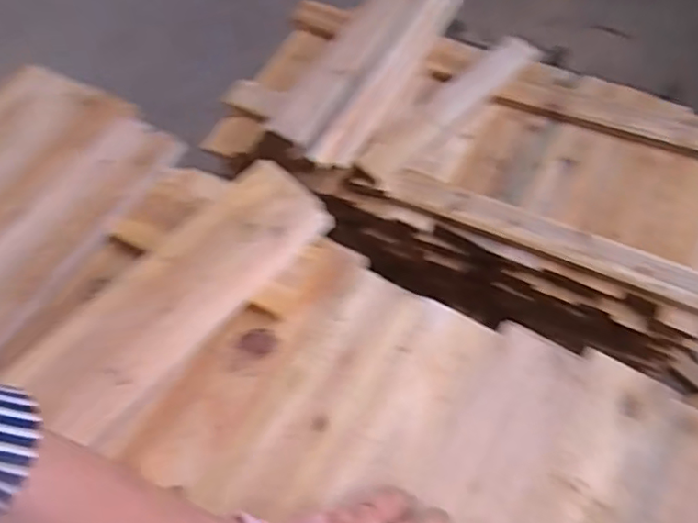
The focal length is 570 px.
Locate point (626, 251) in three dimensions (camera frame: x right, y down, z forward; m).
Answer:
(0.483, -0.017, 0.977)

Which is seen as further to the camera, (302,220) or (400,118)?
(400,118)

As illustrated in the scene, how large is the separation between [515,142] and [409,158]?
22.5 centimetres

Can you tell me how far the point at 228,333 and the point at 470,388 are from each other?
0.24 m

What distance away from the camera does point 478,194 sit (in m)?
1.08

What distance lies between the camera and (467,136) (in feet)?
3.81

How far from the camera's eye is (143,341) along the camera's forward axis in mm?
512

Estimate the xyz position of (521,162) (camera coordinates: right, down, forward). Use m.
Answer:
(0.338, -0.194, 1.115)

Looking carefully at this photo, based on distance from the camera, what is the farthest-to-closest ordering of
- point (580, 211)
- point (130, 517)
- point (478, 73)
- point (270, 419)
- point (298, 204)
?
1. point (478, 73)
2. point (580, 211)
3. point (298, 204)
4. point (270, 419)
5. point (130, 517)

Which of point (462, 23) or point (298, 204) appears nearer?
point (298, 204)

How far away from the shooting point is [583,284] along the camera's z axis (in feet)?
3.27

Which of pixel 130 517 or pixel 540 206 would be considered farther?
pixel 540 206

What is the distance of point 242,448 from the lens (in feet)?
1.70

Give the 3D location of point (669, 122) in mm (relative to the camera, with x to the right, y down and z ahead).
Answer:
(645, -280, 1132)

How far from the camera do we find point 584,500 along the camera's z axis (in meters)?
0.47

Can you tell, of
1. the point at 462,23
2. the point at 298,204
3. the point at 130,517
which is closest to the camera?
the point at 130,517

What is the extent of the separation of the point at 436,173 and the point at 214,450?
0.74 meters

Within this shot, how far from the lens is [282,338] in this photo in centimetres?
56.7

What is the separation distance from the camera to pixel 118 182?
2.060ft

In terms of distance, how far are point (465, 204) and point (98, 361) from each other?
0.72 m

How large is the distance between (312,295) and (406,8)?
84.3cm

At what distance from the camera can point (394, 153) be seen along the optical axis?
110.3 cm

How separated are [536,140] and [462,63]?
234 millimetres
